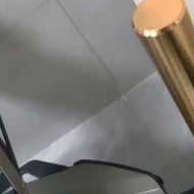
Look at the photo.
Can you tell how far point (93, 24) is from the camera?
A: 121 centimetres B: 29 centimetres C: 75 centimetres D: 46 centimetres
C: 75 centimetres
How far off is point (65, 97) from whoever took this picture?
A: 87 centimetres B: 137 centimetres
A: 87 centimetres
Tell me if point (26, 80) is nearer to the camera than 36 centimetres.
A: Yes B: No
B: No
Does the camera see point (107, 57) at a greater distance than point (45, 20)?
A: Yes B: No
A: Yes
